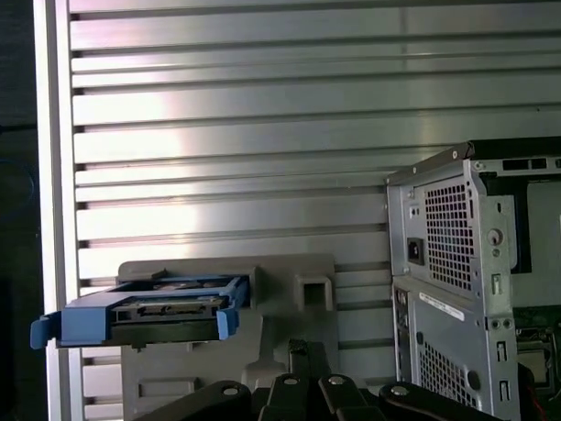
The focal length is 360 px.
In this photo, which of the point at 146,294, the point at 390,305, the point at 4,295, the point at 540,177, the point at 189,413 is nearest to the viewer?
the point at 189,413

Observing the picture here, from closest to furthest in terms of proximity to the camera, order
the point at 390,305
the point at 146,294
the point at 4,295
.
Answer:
1. the point at 146,294
2. the point at 390,305
3. the point at 4,295

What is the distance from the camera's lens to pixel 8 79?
121.8cm

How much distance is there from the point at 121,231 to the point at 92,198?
0.152 ft

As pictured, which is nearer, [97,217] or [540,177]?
[540,177]

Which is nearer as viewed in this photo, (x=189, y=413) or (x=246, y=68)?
(x=189, y=413)

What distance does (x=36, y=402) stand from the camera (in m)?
1.156

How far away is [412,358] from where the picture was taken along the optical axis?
31.2 centimetres

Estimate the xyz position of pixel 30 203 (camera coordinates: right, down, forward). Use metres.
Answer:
(-0.822, -0.024, 1.192)

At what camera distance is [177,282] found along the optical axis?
1.067ft

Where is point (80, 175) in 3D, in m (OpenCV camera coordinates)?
(-0.207, -0.036, 0.375)

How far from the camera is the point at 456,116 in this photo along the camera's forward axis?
38.1cm

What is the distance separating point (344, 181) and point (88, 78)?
28.8 cm

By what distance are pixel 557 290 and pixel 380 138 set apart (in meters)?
0.215

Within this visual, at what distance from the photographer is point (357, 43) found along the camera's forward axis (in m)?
0.383

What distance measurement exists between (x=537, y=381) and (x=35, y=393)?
1.382 metres

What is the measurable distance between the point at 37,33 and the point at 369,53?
35.1 centimetres

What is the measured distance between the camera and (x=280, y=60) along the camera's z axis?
0.381m

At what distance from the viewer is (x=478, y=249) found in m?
0.204

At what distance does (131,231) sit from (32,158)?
1082 millimetres

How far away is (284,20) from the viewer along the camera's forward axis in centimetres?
38.3

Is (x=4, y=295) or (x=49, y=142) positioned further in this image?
(x=4, y=295)

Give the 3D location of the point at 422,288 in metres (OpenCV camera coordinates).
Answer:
(0.118, 0.065, 0.300)
